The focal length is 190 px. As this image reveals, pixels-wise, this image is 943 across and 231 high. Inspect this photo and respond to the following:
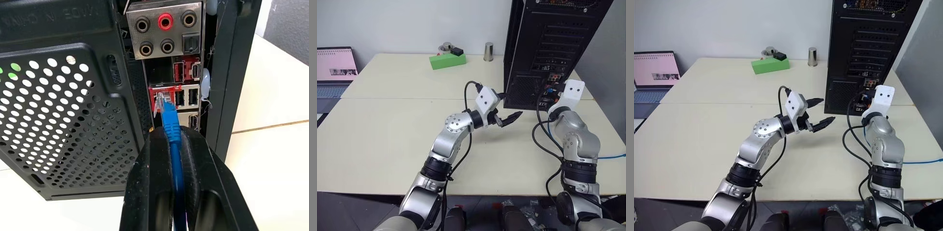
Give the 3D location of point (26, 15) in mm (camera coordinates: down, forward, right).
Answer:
(-47, 87, -58)

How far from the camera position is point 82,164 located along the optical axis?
161mm

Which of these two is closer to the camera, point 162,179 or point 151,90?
point 162,179

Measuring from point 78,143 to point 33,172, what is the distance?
0.199ft

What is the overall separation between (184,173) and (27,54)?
9.7 cm

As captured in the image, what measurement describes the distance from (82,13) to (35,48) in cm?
3.2

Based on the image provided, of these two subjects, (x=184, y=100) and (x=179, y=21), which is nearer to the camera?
(x=179, y=21)

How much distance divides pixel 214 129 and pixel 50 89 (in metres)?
0.111

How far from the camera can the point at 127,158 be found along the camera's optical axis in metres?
0.157

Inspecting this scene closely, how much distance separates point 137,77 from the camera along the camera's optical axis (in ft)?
0.396

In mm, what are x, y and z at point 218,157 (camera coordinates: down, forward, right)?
(15, 69, 24)

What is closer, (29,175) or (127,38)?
(127,38)

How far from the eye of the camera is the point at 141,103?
130 mm

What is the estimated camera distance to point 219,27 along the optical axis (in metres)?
0.095

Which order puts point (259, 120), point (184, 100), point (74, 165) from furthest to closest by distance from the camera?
1. point (259, 120)
2. point (74, 165)
3. point (184, 100)

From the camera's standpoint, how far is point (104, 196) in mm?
196

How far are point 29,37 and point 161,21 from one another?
0.217ft

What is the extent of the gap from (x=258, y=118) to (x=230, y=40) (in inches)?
7.25

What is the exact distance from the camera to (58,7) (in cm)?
8.5

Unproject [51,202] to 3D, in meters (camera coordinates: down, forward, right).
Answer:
(0.093, 0.203, -0.109)

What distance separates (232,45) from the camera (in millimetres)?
99

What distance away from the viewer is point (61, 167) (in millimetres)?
163

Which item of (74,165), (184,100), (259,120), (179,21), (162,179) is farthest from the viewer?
(259,120)
